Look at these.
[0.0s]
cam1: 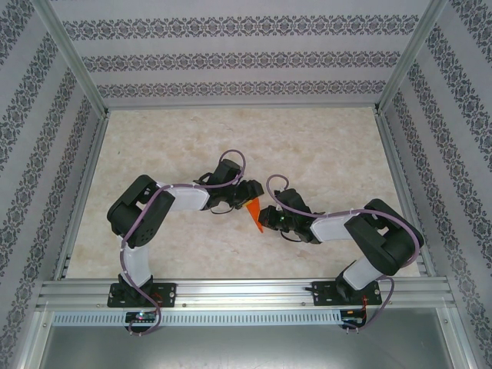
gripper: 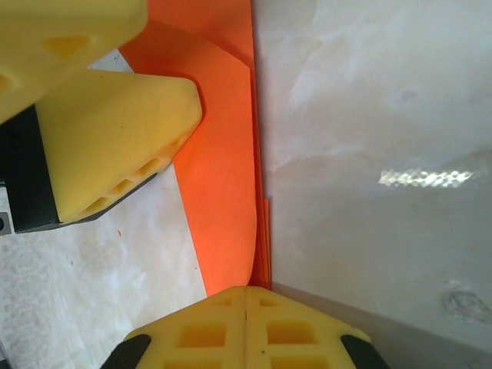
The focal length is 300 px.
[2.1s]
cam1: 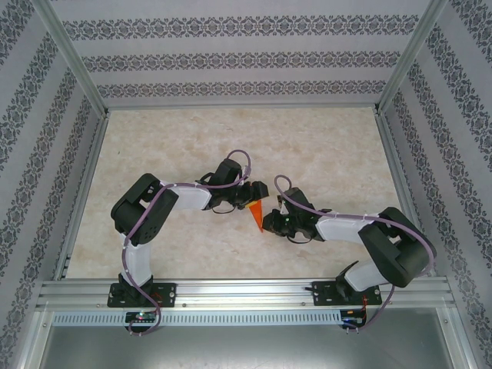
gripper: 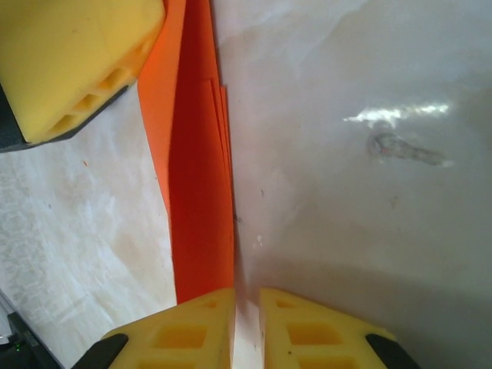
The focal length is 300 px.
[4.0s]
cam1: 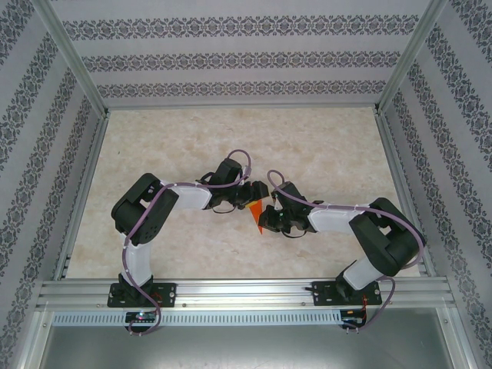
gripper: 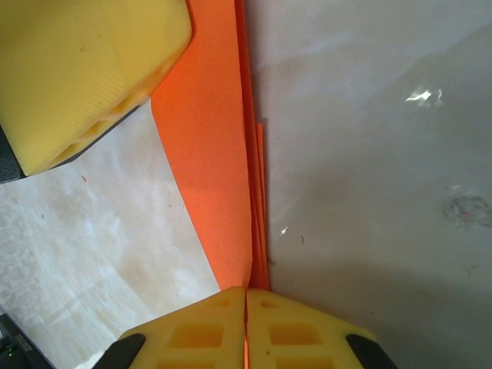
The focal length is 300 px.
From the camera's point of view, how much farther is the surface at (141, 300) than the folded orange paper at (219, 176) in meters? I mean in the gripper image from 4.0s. Around 0.056 meters
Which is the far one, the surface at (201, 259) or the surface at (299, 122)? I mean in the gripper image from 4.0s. The surface at (201, 259)
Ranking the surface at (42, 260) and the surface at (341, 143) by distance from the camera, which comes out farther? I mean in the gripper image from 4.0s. The surface at (42, 260)
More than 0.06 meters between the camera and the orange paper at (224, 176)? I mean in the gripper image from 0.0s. Yes
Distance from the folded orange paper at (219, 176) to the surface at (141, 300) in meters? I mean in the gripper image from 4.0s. Around 0.090 meters
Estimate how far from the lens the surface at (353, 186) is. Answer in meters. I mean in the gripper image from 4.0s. Around 0.065 meters
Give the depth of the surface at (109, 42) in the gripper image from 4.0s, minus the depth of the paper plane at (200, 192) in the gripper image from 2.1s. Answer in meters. -0.027 meters
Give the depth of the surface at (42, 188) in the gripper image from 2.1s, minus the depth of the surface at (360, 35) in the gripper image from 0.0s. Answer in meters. 0.144 meters
